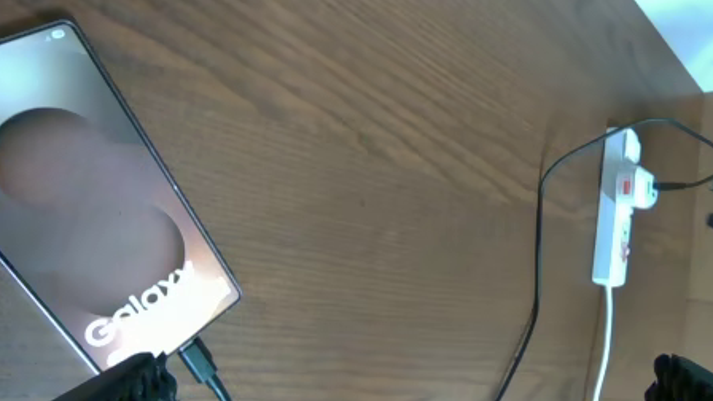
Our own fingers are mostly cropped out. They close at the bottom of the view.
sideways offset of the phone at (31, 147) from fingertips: left 7 in
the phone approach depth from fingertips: 5 in
